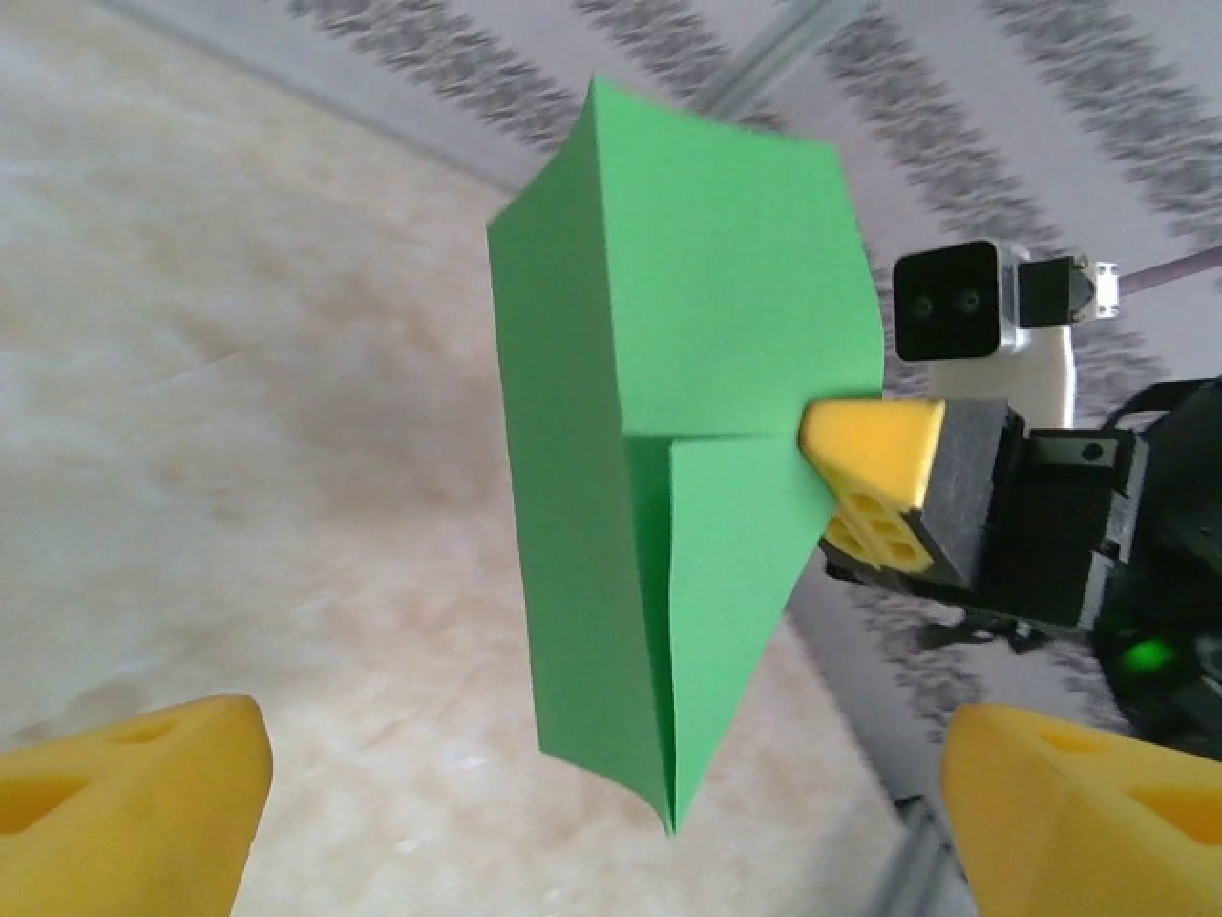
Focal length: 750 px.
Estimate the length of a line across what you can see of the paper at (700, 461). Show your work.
True size ≈ 16.9 cm
Edges: (666, 111), (726, 729)
Size in pixels = √((726 - 666)² + (729 - 111)²) = 621 px
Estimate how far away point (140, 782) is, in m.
0.07
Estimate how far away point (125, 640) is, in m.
0.27
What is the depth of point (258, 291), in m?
0.42
